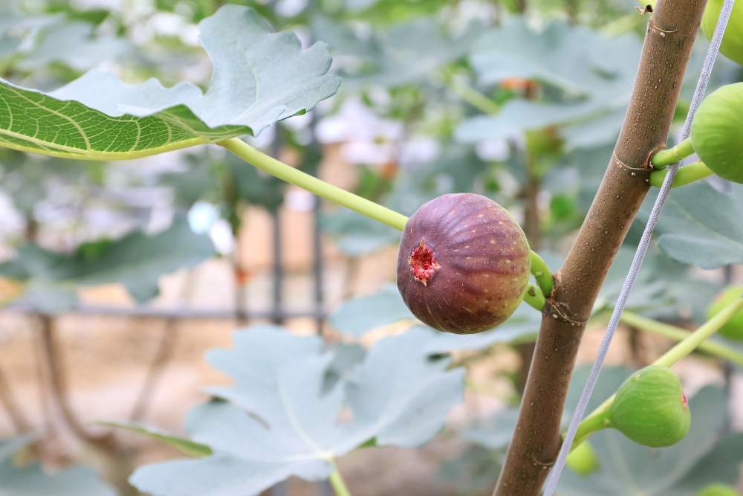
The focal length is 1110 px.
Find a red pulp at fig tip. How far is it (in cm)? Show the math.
Position in the image: (423, 262)
Edge pixels: (420, 240), (424, 285)
Size in pixels = √((424 - 420)² + (285 - 240)²) = 45 px
Physical size ≈ 1.6 cm
Distance = focal length · physical size / size in pixels = 1110 · 1.6 / 45 = 39.5 cm
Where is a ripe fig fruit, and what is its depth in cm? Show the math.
Position in the image: (463, 263)
Edge pixels: (460, 193), (466, 333)
Size in pixels = √((466 - 460)² + (333 - 193)²) = 140 px
Physical size ≈ 4.9 cm
Distance = focal length · physical size / size in pixels = 1110 · 4.9 / 140 = 38.9 cm
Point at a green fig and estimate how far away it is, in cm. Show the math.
Position in the image: (651, 408)
Edge pixels: (614, 398), (690, 418)
Size in pixels = √((690 - 614)² + (418 - 398)²) = 79 px
Physical size ≈ 3.0 cm
Distance = focal length · physical size / size in pixels = 1110 · 3.0 / 79 = 42.2 cm
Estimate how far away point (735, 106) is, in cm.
37.8
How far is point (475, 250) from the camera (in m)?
0.38
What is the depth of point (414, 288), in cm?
39.9
